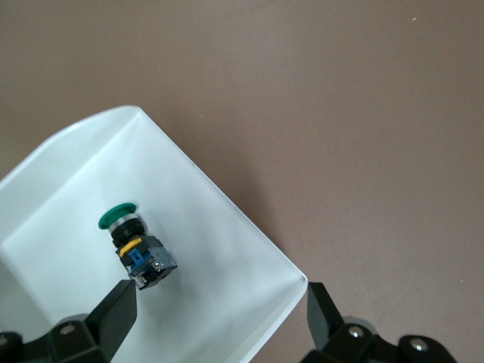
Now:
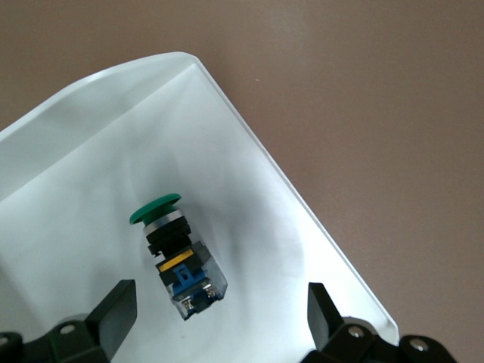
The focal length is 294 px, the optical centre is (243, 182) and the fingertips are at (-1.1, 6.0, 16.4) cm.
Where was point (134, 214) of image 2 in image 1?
[100, 220]
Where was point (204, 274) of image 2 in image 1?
[150, 254]
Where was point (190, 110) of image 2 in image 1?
[140, 145]
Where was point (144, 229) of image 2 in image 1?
[108, 229]
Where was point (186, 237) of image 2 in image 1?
[139, 231]
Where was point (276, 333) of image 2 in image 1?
[219, 300]
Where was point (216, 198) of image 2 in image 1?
[165, 204]
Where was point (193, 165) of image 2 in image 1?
[146, 183]
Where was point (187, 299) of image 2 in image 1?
[141, 274]
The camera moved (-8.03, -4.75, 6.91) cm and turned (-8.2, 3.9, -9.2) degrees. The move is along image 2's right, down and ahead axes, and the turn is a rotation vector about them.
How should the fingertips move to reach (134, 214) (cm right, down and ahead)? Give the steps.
Same point in image 1: (100, 220)
Lens distortion: small
Corrected for the turn = (100, 220) rotated by (8.2, -3.9, 9.2) degrees = (74, 153)
Disparity in y = 153 − 214 = -61 px
Pixels from centre = 153 − 182 = -29 px
Depth = (focal length × move down − pixels from centre × move ahead) / disparity = (294 × (-4.75) − (-29) × 6.91) / (-61) = (-1396.5 − (-200.39)) / (-61) = -1196.11 / (-61) = 19.6 cm
Right of the camera = (x − centre x) × depth / focal length = (134 − 243) × 19.6 / 294 = -7.3 cm
Down from the camera = (y − centre y) × depth / focal length = (214 − 182) × 19.6 / 294 = 2.1 cm
From the fingertips = (right, down, depth) − fingertips = (-7.3, 2.1, 19.6) − (-1.1, 6.0, 16.4) = (-6.2, -3.9, 3.2) cm
Between the fingers? no
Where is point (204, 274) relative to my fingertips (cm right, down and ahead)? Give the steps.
Same point in image 1: (150, 254)
Lens distortion: small
Corrected for the turn = (150, 254) rotated by (8.2, -3.9, 9.2) degrees = (123, 195)
Disparity in x = 123 − 204 = -81 px
Pixels from centre = 123 − 243 = -120 px
Depth = (focal length × move right − pixels from centre × move ahead) / disparity = (294 × (-8.03) − (-120) × 6.91) / (-81) = (-2360.82 − (-829.2)) / (-81) = -1531.62 / (-81) = 18.9 cm
Right of the camera = (x − centre x) × depth / focal length = (204 − 243) × 18.9 / 294 = -2.5 cm
Down from the camera = (y − centre y) × depth / focal length = (274 − 182) × 18.9 / 294 = 5.9 cm
From the fingertips = (right, down, depth) − fingertips = (-2.5, 5.9, 18.9) − (-1.1, 6.0, 16.4) = (-1.4, -0.1, 2.5) cm
Between the fingers? no
